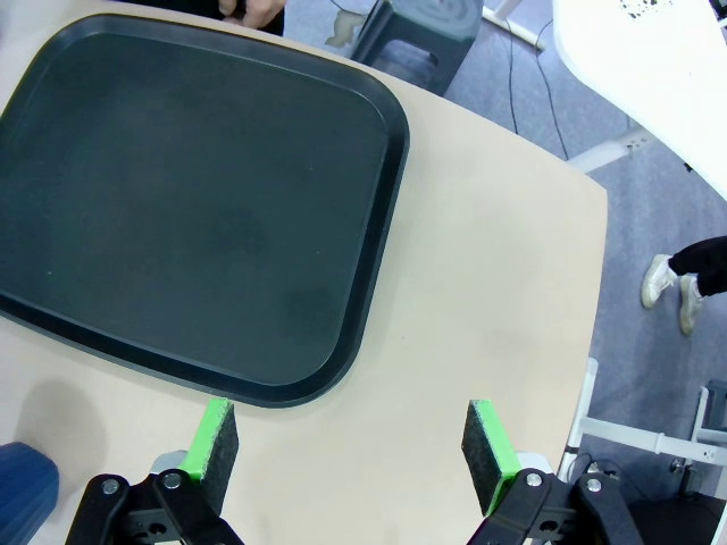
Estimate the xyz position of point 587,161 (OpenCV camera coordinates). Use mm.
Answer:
(466, -255, 743)

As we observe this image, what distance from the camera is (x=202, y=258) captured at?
27.2cm

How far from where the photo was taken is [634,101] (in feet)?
1.360

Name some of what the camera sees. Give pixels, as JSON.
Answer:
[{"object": "mug", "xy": [23, 489]}]

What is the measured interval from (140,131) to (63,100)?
0.290 ft

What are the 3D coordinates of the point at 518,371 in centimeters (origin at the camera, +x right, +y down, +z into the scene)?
(13.2, 7.6, 33.1)

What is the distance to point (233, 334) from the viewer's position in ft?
0.894

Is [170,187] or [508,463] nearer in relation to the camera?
[508,463]

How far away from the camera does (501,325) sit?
330 millimetres

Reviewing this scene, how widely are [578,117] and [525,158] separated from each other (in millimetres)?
1486

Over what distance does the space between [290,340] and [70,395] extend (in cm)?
17.6

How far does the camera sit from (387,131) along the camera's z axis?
1.029ft

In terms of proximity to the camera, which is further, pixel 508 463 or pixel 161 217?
pixel 161 217

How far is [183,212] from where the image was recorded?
27.1 cm

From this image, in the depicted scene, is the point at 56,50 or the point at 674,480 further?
the point at 674,480

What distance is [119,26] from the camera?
26.1 centimetres

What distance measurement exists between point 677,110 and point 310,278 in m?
0.595

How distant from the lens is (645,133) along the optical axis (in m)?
0.570
